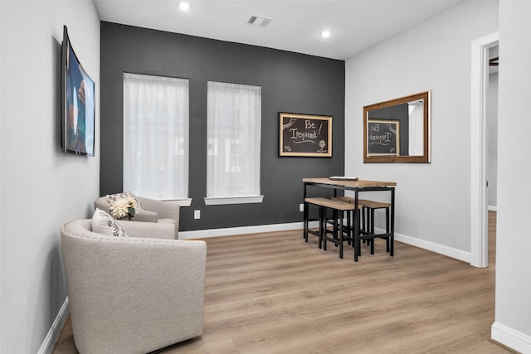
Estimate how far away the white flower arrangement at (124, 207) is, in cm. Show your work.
Opposite edges: (109, 207), (140, 208)
Real size: about 27.6 cm
Apparent size = sqrt((140 - 109)^2 + (208 - 207)^2) = 31 px
Focal length: about 320 px
Distance from the camera = focal length * real size / apparent size = 320 * 27.6 / 31 = 284.9 cm
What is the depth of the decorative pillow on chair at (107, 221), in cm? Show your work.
Opposite edges: (91, 226), (127, 234)
Real size: about 23.0 cm
Apparent size = sqrt((127 - 91)^2 + (234 - 226)^2) = 37 px
Distance from the camera = focal length * real size / apparent size = 320 * 23.0 / 37 = 198.9 cm
